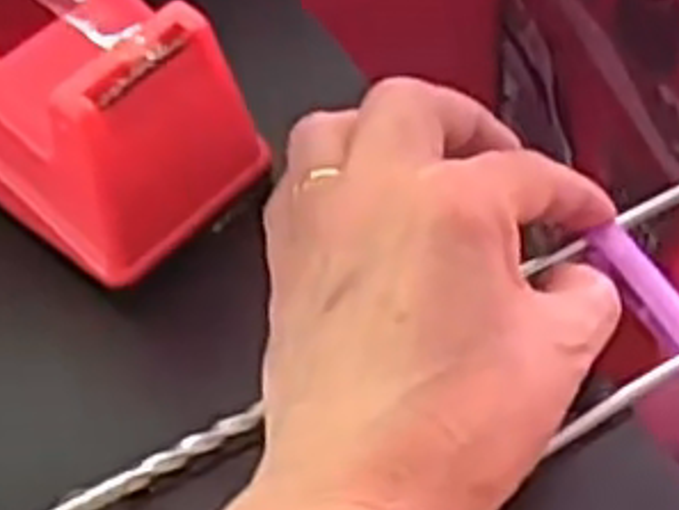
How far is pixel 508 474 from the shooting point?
31.7 centimetres

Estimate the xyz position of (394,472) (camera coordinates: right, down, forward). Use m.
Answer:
(0.012, 0.047, 0.299)

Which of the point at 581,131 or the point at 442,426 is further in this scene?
the point at 581,131

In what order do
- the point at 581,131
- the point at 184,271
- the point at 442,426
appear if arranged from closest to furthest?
the point at 442,426 → the point at 184,271 → the point at 581,131

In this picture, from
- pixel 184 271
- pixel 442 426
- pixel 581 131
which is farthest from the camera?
pixel 581 131

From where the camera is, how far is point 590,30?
657 millimetres

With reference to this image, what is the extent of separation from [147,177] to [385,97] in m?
0.07

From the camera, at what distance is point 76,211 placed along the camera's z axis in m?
0.37

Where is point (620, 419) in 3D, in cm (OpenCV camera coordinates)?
(7.5, 4.4, 35.9)

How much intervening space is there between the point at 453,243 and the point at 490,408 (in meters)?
0.04

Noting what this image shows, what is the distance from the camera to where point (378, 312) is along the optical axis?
32.1 cm

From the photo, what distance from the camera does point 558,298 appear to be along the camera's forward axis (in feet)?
1.15

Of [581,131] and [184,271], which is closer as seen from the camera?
[184,271]

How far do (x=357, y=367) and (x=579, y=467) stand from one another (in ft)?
0.26

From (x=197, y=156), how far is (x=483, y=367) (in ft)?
0.36

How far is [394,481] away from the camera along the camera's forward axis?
29.8cm

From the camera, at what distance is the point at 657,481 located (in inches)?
13.91

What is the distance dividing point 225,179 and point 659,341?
0.423 feet

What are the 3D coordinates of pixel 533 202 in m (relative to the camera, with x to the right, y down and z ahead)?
(0.050, -0.014, 0.353)

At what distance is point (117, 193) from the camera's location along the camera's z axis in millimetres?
365

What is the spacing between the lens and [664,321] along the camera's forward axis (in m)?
0.37

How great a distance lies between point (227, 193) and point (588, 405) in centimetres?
11.8
